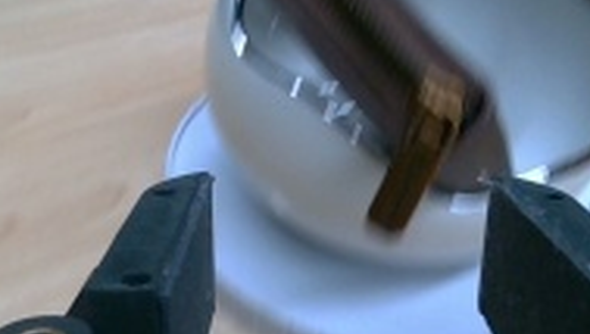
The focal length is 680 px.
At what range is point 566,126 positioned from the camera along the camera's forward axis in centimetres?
22.5

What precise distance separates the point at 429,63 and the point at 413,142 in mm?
18

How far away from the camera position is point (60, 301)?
0.743 ft

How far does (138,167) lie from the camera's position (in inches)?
11.02

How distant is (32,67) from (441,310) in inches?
8.75

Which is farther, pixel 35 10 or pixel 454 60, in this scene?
pixel 35 10

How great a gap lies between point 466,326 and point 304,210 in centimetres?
6.9

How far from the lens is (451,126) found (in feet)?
0.468

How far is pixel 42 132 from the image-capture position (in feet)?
0.948

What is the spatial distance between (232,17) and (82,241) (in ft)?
0.353

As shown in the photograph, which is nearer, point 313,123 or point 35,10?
point 313,123

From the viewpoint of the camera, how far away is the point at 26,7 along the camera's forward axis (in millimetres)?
363

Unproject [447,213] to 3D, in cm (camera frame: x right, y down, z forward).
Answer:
(4.2, 1.3, 18.6)

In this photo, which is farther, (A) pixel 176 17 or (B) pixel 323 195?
(A) pixel 176 17

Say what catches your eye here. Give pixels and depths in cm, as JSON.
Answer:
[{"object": "white spherical shell", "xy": [435, 63], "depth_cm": 14.9}]

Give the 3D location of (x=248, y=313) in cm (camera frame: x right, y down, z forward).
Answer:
(-1.6, 4.9, 22.3)

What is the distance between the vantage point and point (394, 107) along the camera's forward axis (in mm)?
151

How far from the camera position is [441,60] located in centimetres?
15.0
